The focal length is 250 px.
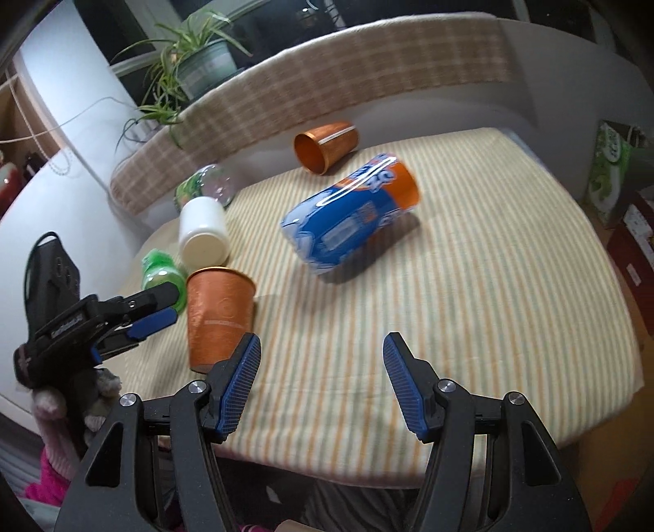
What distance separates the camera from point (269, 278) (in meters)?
0.27

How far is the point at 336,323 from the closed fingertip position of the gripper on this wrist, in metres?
0.08

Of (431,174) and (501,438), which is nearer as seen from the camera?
(501,438)

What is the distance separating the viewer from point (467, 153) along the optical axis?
27.2cm

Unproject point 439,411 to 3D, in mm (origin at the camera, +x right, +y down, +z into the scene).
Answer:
(37, 43, 64)

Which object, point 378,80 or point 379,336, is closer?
point 379,336

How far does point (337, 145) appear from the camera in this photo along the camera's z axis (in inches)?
12.90

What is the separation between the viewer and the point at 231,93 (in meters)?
0.33

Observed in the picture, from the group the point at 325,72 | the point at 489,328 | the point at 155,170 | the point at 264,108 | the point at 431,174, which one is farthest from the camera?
the point at 155,170

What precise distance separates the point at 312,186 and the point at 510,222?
26.6cm

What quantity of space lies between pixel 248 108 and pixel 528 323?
0.47 meters

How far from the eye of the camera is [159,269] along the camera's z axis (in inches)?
10.78

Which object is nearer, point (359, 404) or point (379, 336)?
point (359, 404)

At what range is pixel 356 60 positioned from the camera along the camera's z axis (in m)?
0.28

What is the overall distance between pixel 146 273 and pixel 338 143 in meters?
0.32

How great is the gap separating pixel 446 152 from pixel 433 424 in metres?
0.34

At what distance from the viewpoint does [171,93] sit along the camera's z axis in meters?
0.30

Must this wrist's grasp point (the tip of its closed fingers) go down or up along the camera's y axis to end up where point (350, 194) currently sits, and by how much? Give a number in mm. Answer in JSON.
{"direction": "up", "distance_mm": 102}

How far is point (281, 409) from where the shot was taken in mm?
180

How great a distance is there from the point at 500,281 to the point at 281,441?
21.6 cm

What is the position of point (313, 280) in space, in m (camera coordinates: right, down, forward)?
(-0.008, 0.008, 0.246)

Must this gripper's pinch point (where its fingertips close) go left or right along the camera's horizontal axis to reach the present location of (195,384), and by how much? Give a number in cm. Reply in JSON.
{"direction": "left", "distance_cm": 4.5}

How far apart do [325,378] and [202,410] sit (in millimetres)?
131

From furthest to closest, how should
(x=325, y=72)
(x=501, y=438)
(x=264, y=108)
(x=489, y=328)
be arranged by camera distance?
(x=264, y=108), (x=325, y=72), (x=489, y=328), (x=501, y=438)

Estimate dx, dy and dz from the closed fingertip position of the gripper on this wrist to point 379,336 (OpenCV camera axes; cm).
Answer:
(4.3, 1.3, 5.8)

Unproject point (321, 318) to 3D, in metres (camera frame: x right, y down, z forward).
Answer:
(-0.001, 0.041, 0.217)

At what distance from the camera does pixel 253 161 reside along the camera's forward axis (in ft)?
1.46
